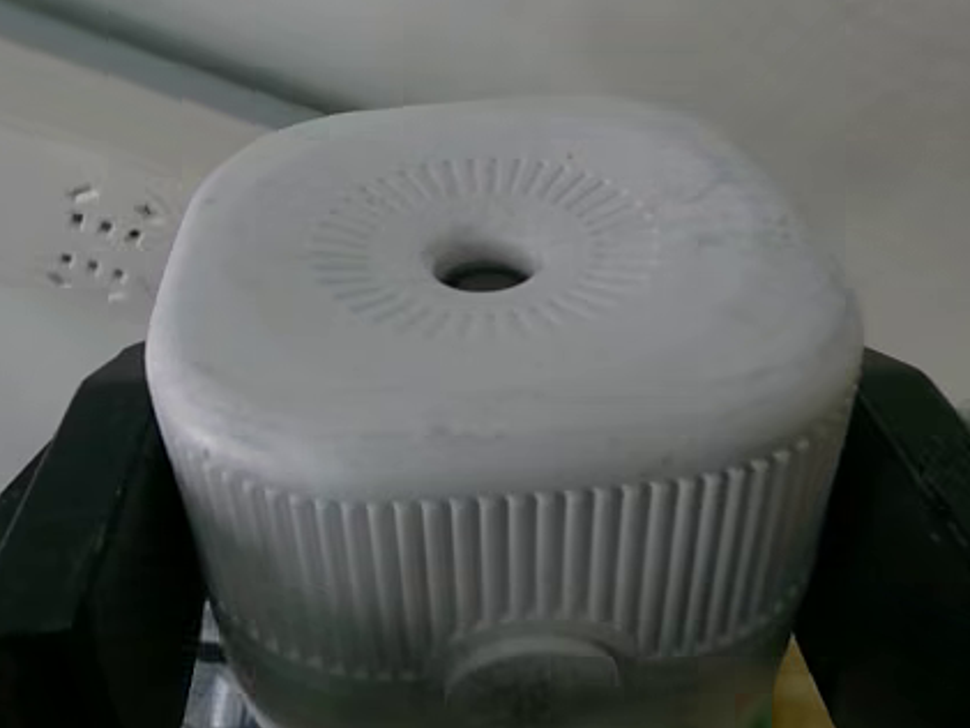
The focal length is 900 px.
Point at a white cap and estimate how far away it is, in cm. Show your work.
Position in the image: (503, 367)
Endpoints: (178, 471), (845, 422)
Size in the image = √((845 - 178)² + (471 - 422)²) = 669 px
True size ≈ 5.0 cm
Distance = focal length × true size / size in the image = 900 × 5.0 / 669 = 6.7 cm
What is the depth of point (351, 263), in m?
0.08
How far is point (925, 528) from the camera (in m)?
0.06
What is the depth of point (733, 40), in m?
0.16
